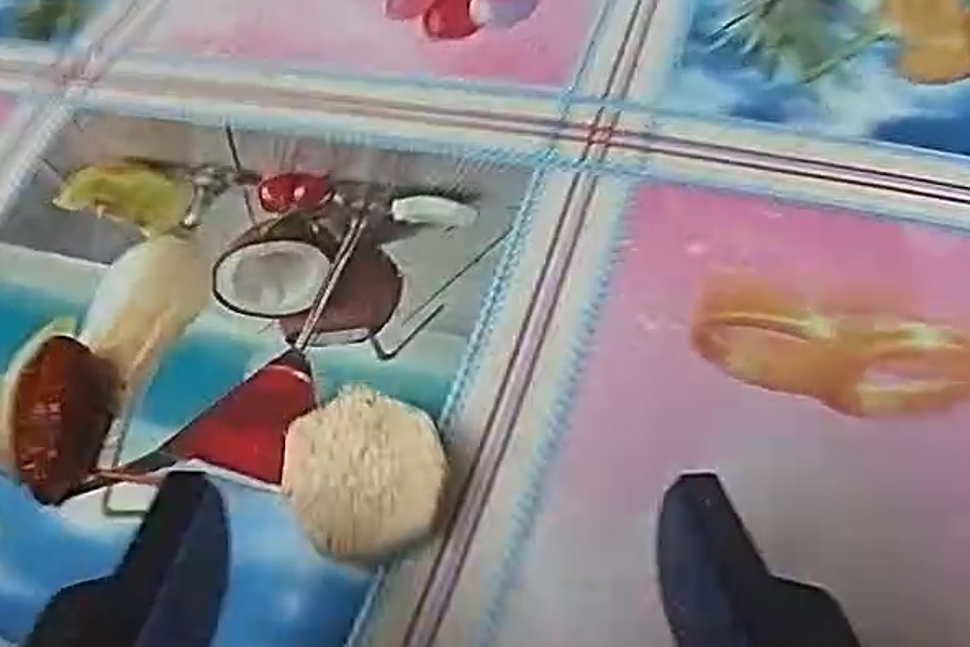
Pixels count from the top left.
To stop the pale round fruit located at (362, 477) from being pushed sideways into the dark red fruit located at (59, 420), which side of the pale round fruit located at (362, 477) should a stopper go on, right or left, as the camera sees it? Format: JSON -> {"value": "left"}
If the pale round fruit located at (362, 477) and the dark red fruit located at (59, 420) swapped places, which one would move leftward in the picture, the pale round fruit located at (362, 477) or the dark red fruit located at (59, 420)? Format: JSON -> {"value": "the pale round fruit"}
